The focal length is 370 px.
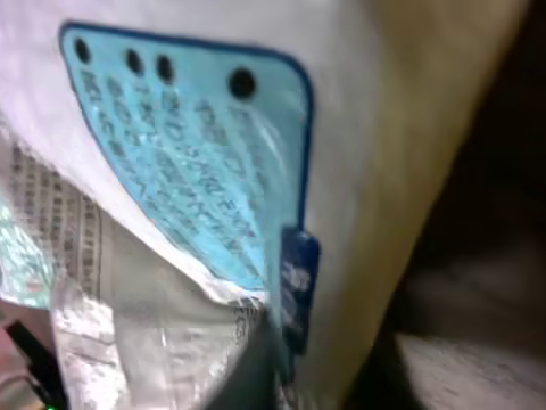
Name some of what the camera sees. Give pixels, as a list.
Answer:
- bag (199, 171)

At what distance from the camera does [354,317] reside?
0.260 feet

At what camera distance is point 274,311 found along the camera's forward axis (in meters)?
0.09

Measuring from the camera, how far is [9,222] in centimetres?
16.8

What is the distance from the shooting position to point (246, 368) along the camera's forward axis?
0.214 feet

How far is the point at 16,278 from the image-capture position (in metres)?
0.19
